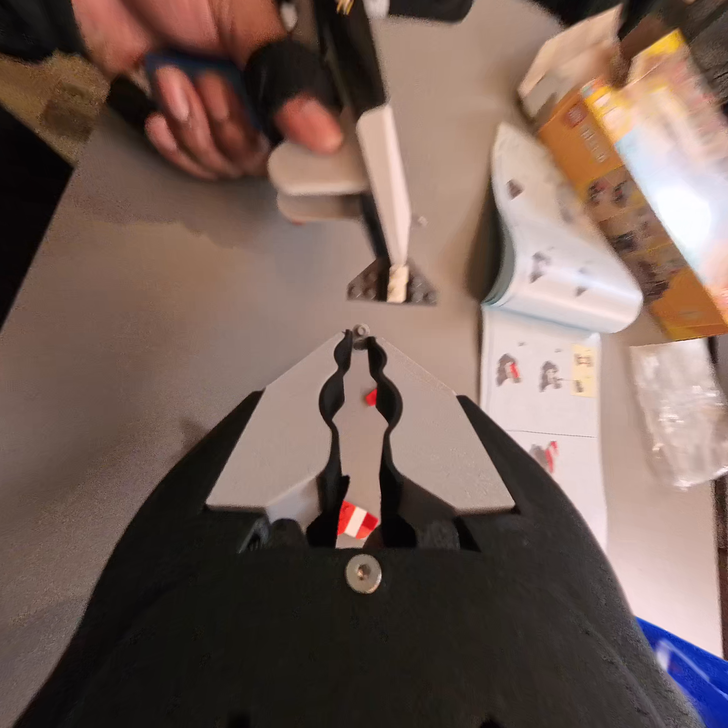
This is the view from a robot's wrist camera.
Point (101, 396) lies at roughly 16.4 cm from the camera.
Point (497, 391) lies at roughly 24.4 cm from the camera.
Point (560, 51) lies at roughly 29.8 cm from the camera.
Point (385, 243) lies at roughly 16.0 cm from the camera.
Point (69, 476) lies at roughly 15.5 cm from the camera.
